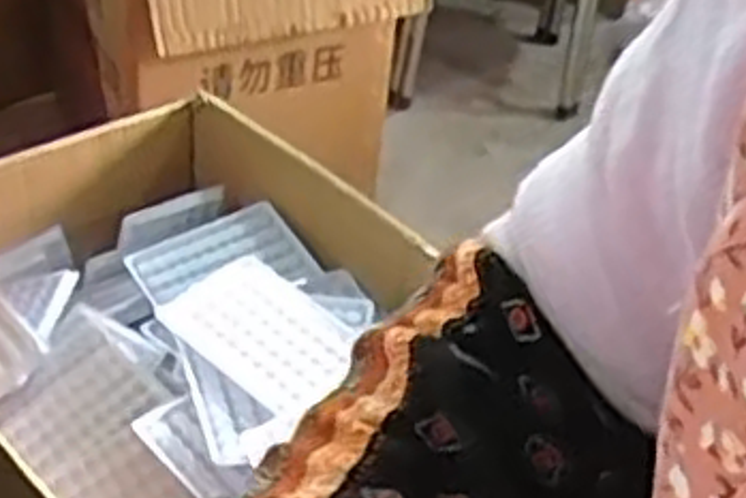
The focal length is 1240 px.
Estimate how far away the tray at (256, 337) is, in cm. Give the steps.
Edge pixels: (195, 283), (330, 391)
Actual span ≈ 11.9 cm
Apparent span = sqrt((330 - 195)^2 + (391 - 283)^2) = 173 px
Distance from the camera = focal length * actual span / apparent span = 1240 * 11.9 / 173 = 85.3 cm
